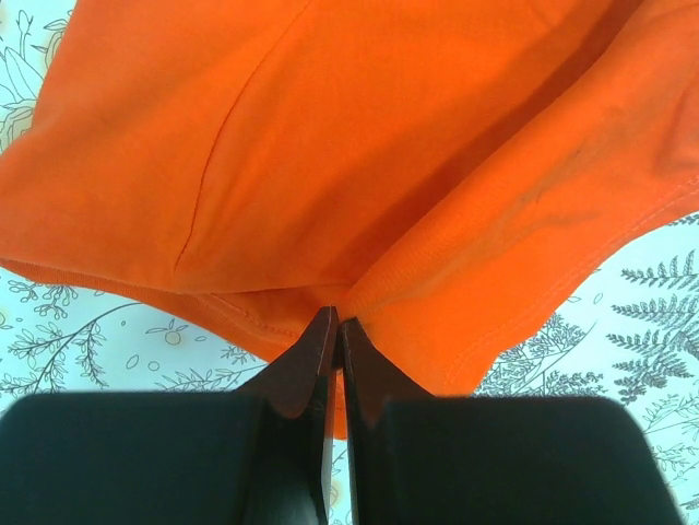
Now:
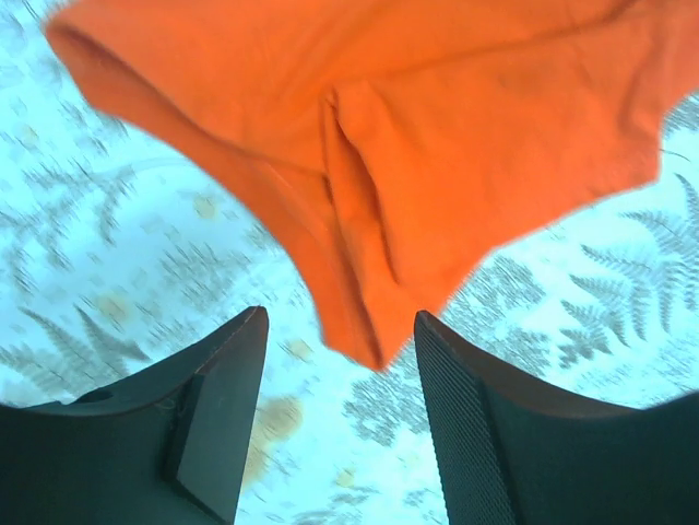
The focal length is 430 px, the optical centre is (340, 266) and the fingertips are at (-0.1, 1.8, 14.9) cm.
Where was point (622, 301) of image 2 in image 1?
[691, 317]
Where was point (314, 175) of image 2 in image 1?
[261, 292]
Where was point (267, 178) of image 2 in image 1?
[213, 309]
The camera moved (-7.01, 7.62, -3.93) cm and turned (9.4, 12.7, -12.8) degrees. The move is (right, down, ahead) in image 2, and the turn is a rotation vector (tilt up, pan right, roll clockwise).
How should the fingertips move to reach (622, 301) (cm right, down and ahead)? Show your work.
Same point in image 1: (691, 317)
Lens distortion: small
With the camera's turn undone = (691, 317) rotated by (-9.4, -12.7, 12.8) degrees = (542, 439)
Shift in y = 439 - 301 = 138 px
Pixels from centre = 439 - 266 = 173 px
Depth = (focal length * move down - pixels from centre * move ahead) / shift = (430 * 7.62 - 173 * (-3.93)) / 138 = (3276.6 - (-679.89)) / 138 = 3956.49 / 138 = 28.7 cm
Right of the camera: about 19.0 cm
Down from the camera: about 2.4 cm
Offset = (right, down, depth) - fingertips = (19.0, 2.4, 28.7) - (-0.1, 1.8, 14.9) = (19.1, 0.6, 13.8) cm
Between the fingers? no
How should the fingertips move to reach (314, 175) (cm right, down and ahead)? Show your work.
Same point in image 1: (261, 292)
Lens distortion: small
With the camera's turn undone = (261, 292) rotated by (-9.4, -12.7, 12.8) degrees = (142, 337)
Shift in x = 142 - 314 = -172 px
Pixels from centre = 142 - 340 = -198 px
Depth = (focal length * move right - pixels from centre * move ahead) / shift = (430 * (-7.01) - (-198) * (-3.93)) / (-172) = (-3014.3 - 778.14) / (-172) = -3792.44 / (-172) = 22.0 cm
Right of the camera = (x - centre x) * depth / focal length = (314 - 340) * 22.0 / 430 = -1.3 cm
Down from the camera = (y - centre y) * depth / focal length = (175 - 266) * 22.0 / 430 = -4.7 cm
Offset = (right, down, depth) - fingertips = (-1.3, -4.7, 22.0) - (-0.1, 1.8, 14.9) = (-1.2, -6.5, 7.1) cm
Between the fingers? no
